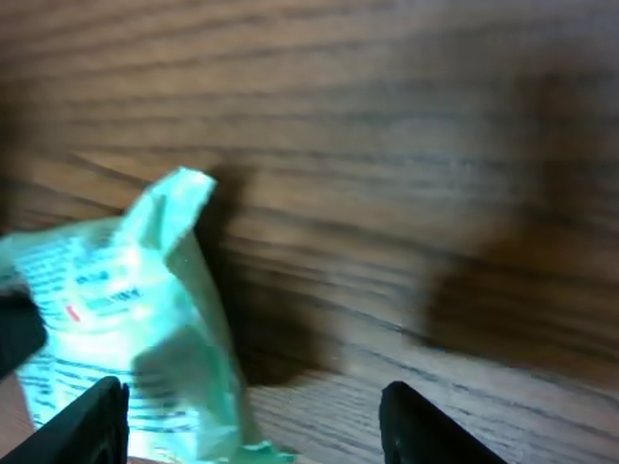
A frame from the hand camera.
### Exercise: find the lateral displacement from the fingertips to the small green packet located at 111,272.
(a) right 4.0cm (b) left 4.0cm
b

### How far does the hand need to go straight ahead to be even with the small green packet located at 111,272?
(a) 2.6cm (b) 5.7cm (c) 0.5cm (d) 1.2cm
a

